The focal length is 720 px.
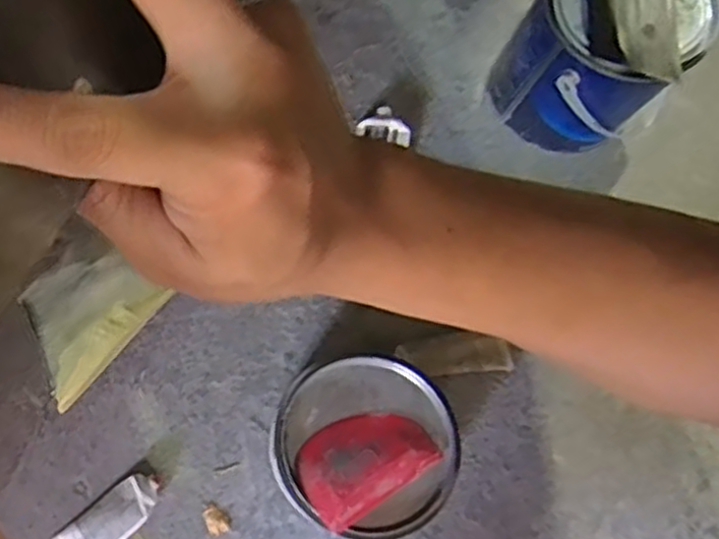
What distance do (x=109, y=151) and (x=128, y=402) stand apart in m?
0.552

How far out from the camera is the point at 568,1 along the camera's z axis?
0.687 metres

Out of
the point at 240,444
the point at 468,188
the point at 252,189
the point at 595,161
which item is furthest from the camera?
the point at 595,161

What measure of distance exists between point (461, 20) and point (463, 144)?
14.9 cm

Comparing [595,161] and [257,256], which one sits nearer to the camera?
[257,256]

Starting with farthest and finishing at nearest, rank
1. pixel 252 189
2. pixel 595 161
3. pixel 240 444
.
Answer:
1. pixel 595 161
2. pixel 240 444
3. pixel 252 189

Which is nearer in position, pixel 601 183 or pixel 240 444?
pixel 240 444

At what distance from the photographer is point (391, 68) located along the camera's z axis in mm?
814

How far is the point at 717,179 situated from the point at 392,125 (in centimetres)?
35.4

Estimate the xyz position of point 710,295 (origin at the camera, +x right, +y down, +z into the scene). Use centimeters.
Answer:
(12.7, 0.9, 30.7)

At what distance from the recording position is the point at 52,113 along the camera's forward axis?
0.155 metres

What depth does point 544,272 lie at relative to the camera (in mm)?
283

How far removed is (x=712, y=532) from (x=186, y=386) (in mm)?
495

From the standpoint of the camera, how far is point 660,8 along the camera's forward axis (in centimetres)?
68.7

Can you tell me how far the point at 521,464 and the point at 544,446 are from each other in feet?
0.091

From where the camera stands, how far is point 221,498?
665mm

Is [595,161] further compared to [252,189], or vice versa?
[595,161]

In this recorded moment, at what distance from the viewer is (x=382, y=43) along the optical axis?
0.813m

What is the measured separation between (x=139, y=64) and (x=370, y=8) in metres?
0.685

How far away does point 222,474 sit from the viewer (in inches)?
26.39

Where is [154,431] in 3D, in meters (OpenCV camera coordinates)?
(-0.201, 0.157, 0.674)

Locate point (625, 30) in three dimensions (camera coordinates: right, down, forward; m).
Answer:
(0.219, -0.208, 0.681)

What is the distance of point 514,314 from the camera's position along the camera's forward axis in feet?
0.946
